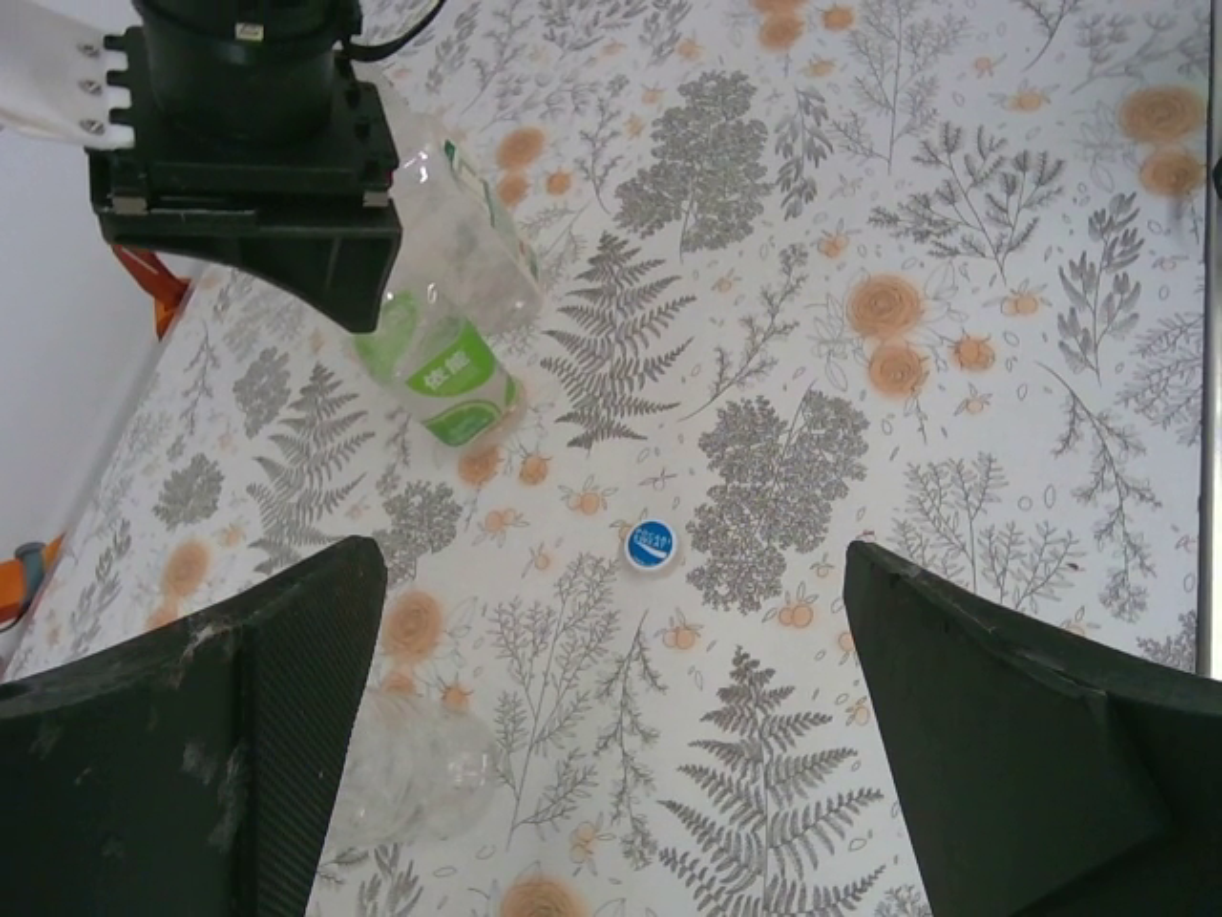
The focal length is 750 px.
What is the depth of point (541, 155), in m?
0.554
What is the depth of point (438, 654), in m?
0.427
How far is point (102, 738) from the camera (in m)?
0.064
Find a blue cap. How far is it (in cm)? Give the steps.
Pixel: (650, 545)
Edge pixels: (623, 546), (676, 546)
Apparent span = 676 - 623 = 53 px
True span: about 2.8 cm
Distance = focal length * true span / apparent span = 750 * 2.8 / 53 = 39.6 cm
